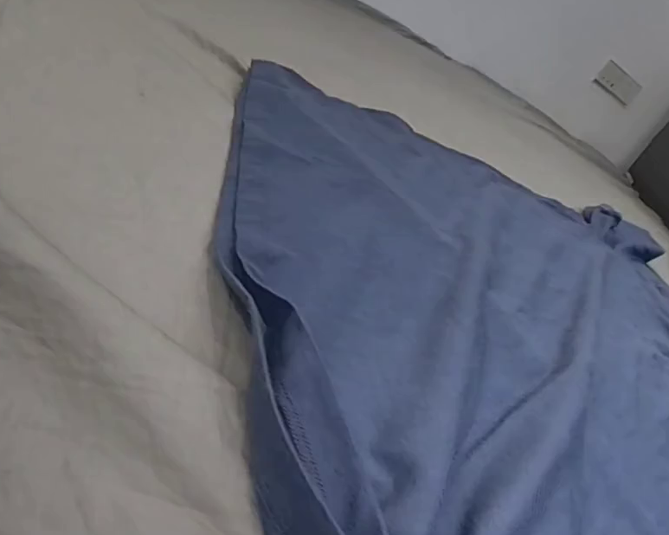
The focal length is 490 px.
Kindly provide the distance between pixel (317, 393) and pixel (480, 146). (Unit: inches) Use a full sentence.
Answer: Pixel (317, 393) and pixel (480, 146) are 22 inches apart.
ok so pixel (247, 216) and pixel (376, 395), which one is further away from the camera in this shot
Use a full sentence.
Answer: From the camera's viewpoint, the farther of pixel (247, 216) and pixel (376, 395) is pixel (247, 216).
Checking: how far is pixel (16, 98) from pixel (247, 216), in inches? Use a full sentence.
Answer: Measured point to point, pixel (16, 98) and pixel (247, 216) are 7 inches apart.
